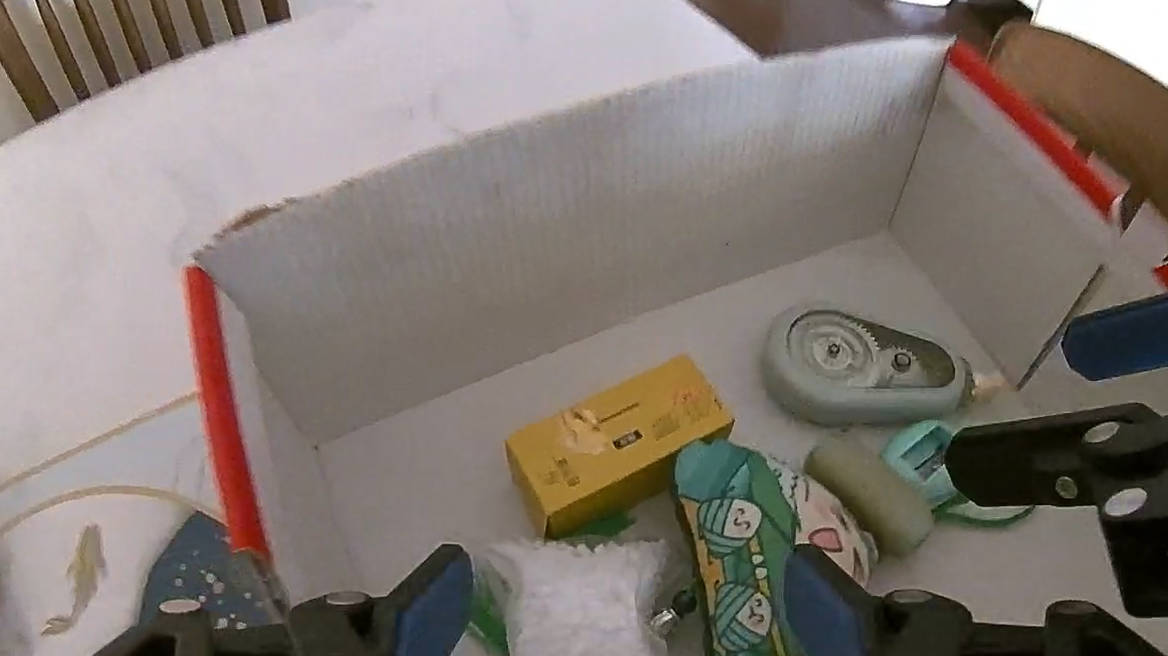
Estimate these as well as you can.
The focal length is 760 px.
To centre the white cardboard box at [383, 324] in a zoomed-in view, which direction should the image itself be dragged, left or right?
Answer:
Right
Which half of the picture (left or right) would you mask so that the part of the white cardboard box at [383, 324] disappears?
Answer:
Left
